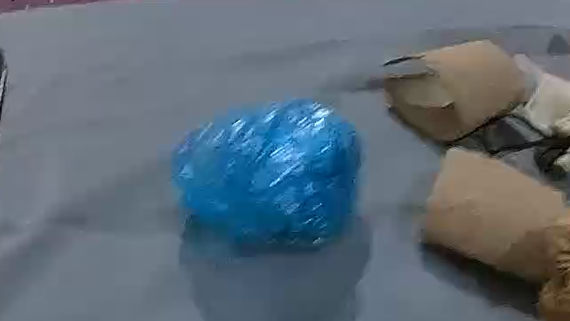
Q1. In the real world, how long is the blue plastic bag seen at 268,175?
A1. 7.0 cm

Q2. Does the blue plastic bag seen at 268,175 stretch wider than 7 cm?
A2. no

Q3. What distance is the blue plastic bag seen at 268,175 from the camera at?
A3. 18.4 cm

